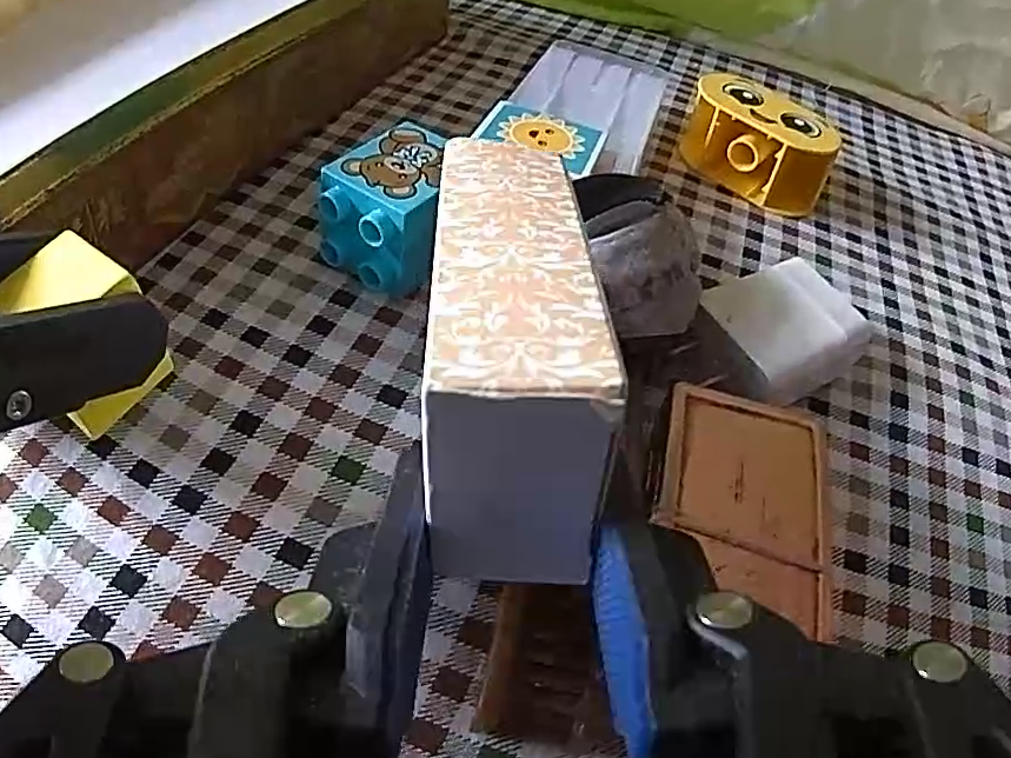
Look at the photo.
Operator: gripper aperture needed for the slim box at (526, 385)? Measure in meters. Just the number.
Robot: 0.024
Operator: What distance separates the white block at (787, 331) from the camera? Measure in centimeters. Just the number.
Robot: 18.4
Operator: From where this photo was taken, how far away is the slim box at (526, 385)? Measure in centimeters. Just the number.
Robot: 8.5
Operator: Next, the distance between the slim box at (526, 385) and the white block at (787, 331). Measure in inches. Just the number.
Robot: 4.8
